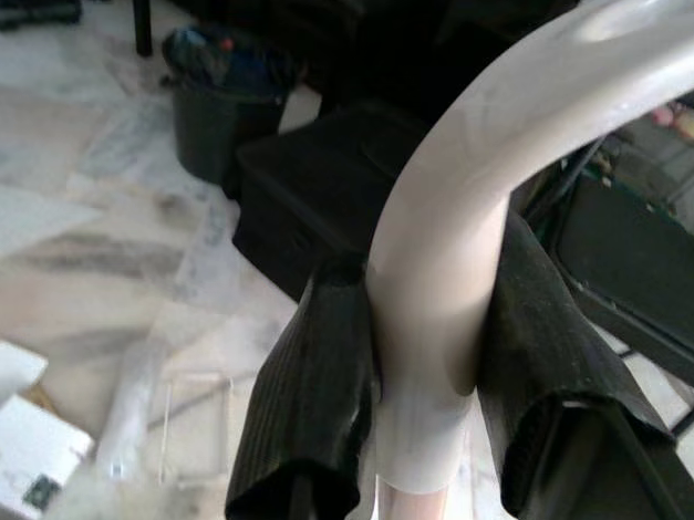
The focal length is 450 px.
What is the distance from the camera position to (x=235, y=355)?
2.712 feet

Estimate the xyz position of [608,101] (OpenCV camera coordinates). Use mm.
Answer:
(49, -30, 83)

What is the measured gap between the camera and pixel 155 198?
989 mm

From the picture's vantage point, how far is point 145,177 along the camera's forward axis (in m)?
1.016

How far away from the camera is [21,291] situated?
0.802m

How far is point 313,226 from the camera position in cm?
79.1

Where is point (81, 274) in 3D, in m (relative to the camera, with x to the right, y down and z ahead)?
(-0.498, 0.028, 0.841)

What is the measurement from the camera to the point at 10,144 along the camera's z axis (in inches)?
37.75

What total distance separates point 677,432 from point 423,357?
0.973 m

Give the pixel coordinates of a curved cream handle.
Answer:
(494, 141)

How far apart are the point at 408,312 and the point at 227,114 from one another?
0.916m

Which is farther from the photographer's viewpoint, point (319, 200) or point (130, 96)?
point (130, 96)

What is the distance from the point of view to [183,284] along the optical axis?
88.2 cm

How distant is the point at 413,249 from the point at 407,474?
0.198 feet

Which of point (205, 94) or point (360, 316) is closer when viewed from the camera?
point (360, 316)

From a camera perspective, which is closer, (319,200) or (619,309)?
(619,309)

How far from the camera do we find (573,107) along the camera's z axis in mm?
84

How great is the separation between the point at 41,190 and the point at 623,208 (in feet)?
3.754
